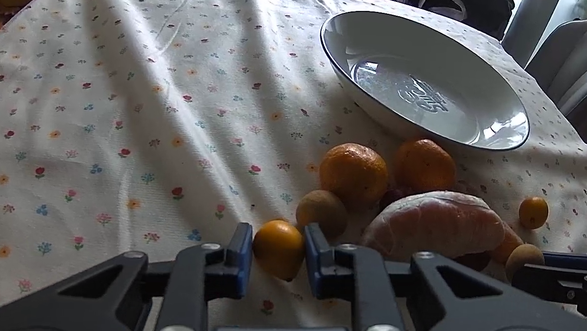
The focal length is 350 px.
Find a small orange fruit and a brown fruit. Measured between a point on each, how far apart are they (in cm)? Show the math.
Small orange fruit: at (351, 170), depth ≈ 18.8 cm
Brown fruit: at (322, 208), depth ≈ 18.0 cm
Difference in the image plane ≈ 2.6 cm
Depth difference = 18.8 − 18.0 = 0.8 cm
Straight-line distance = √(difference in the image plane² + depth difference²) = √(2.6² + 0.8²) = 2.7 cm
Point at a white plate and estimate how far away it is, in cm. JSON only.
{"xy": [409, 75], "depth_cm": 33.5}
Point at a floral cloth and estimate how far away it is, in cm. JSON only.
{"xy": [146, 110], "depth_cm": 22.5}
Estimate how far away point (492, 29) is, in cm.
107.4
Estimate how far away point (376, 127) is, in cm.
26.9
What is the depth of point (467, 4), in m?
1.06
